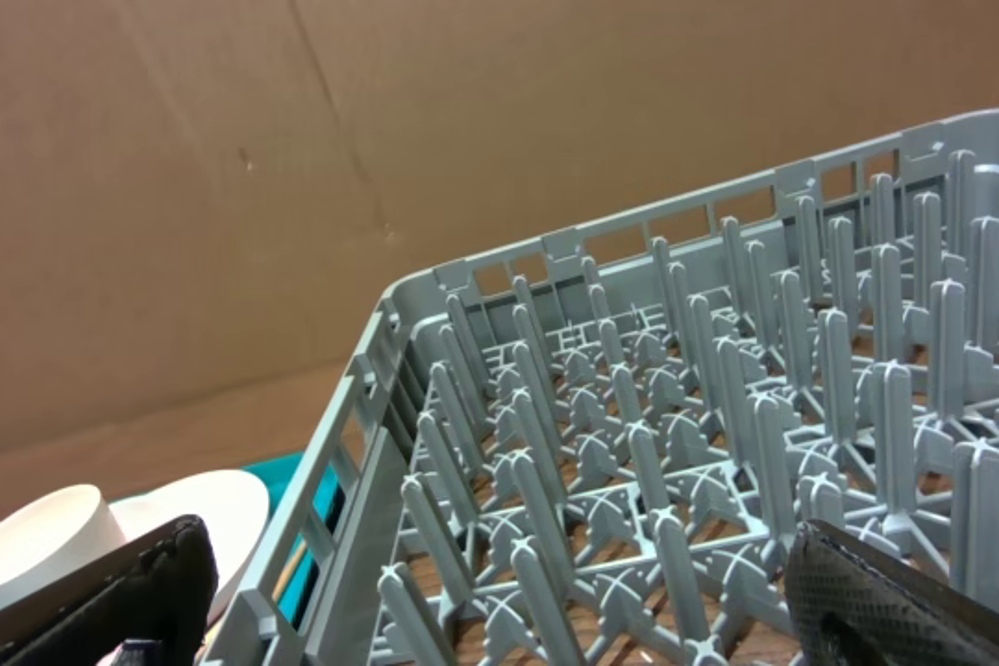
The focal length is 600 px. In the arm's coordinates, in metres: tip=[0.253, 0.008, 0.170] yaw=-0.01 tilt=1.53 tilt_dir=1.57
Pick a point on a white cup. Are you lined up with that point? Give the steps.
White cup: pixel (61, 530)
Spot straight below the gripper: below the image
Gap right in the image ~ -0.278 m
Gap up in the image ~ 0.170 m
Image right, in the arm's axes = (cos(yaw), sin(yaw)) = (cos(-0.01), sin(-0.01)) = (1.000, -0.010)
Image up, in the arm's axes = (-sin(yaw), cos(yaw)) = (0.010, 1.000)
Move = gap right * image right + gap up * image up = -0.278 * (1.000, -0.010) + 0.170 * (0.010, 1.000) = (-0.276, 0.173) m
Goal = tip + move = (0.253, 0.008) + (-0.276, 0.173) = (-0.023, 0.181) m
Length of the move = sqrt((-0.276)**2 + 0.173**2) = 0.326 m
Lined up (within 0.02 m)? 0.326 >= 0.02, so no
